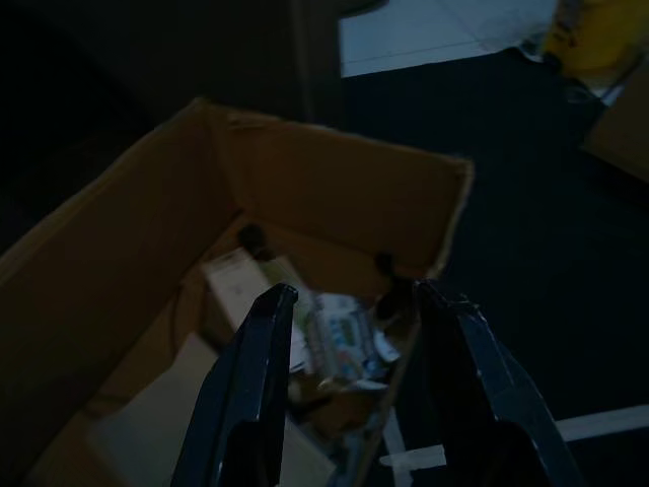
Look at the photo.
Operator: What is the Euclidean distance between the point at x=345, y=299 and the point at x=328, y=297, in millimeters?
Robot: Approximately 19 mm.
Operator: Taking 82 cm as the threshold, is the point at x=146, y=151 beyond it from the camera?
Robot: No.
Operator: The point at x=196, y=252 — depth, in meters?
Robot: Approximately 0.547 m.
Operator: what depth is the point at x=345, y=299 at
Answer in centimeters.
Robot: Approximately 45.3 cm.
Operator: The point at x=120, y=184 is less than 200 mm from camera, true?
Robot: No.
